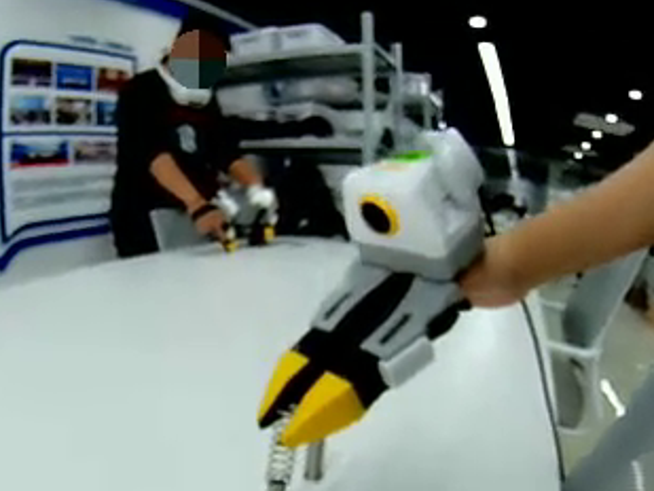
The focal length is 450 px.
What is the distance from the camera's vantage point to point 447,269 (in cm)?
25.5

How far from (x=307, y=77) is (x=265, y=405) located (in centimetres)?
302.2

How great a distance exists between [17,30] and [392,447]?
2581 millimetres

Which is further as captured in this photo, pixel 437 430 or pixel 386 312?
pixel 437 430

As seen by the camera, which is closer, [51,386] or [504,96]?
[51,386]

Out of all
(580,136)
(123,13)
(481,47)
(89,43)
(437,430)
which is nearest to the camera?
(437,430)

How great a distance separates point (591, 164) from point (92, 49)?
18.935ft

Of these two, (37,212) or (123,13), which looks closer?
(37,212)

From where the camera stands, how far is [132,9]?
99.08 inches

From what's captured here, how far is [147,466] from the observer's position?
1.040ft

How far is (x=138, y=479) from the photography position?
297mm

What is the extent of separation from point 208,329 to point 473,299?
0.499 metres

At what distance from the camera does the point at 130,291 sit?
896 mm

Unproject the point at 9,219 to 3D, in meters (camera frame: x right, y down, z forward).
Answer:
(-1.594, -0.227, 1.900)

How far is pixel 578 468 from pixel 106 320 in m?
0.724

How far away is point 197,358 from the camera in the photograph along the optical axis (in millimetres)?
559

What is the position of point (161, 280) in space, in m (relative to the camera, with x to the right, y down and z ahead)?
(-0.392, 0.076, 1.020)

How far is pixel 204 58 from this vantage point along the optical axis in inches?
56.65

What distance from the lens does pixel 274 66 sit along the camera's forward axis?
2723 millimetres

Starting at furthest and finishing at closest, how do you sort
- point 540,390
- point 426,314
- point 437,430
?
1. point 540,390
2. point 437,430
3. point 426,314

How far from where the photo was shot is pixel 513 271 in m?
0.289

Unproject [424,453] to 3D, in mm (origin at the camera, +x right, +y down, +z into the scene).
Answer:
(98, 187, 381)

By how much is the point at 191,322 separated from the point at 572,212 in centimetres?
60.0
